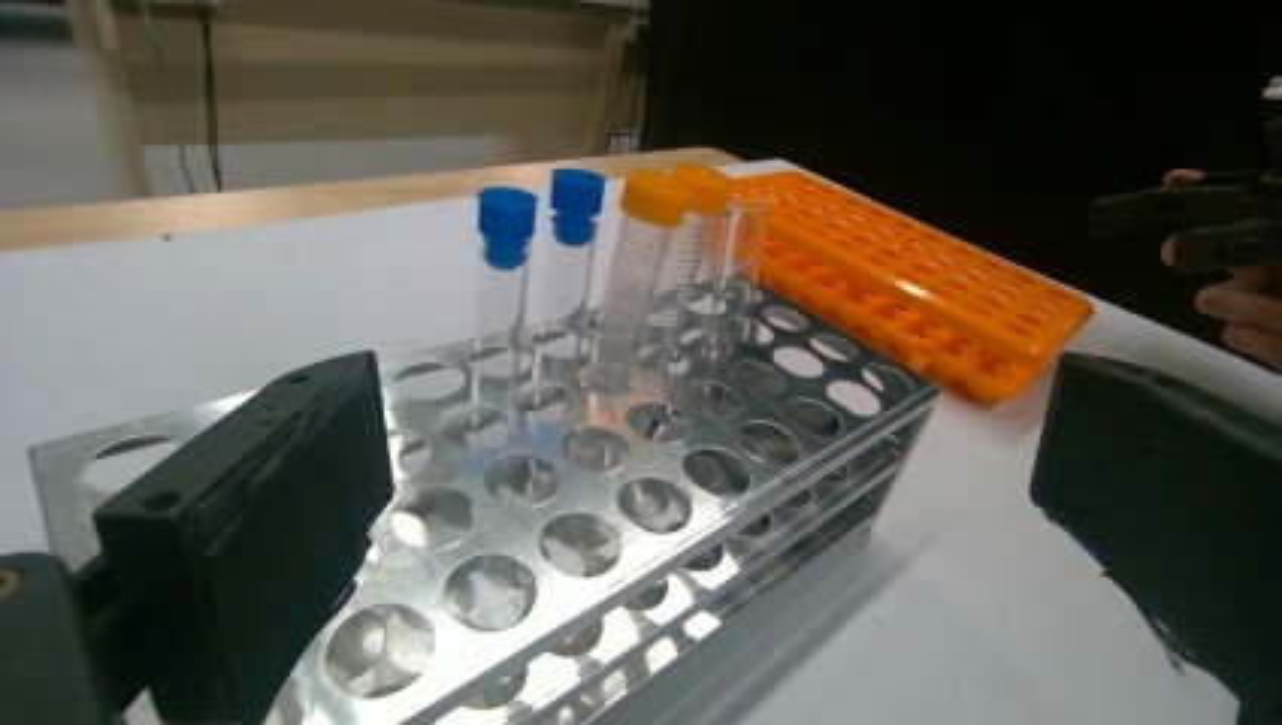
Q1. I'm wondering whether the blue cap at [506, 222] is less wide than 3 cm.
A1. Yep.

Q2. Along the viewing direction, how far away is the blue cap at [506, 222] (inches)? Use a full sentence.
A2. In camera coordinates, the blue cap at [506, 222] has a depth of 6.9 in.

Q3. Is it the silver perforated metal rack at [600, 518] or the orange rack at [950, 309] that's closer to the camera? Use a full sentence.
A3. From the camera's viewpoint, the closer of the silver perforated metal rack at [600, 518] and the orange rack at [950, 309] is the silver perforated metal rack.

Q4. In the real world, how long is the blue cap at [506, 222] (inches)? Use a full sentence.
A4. The longest visible dimension of the blue cap at [506, 222] is 0.8 in.

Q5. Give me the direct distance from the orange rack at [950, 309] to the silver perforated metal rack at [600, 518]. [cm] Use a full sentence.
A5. The actual distance between the orange rack at [950, 309] and the silver perforated metal rack at [600, 518] is close to 28.9 cm.

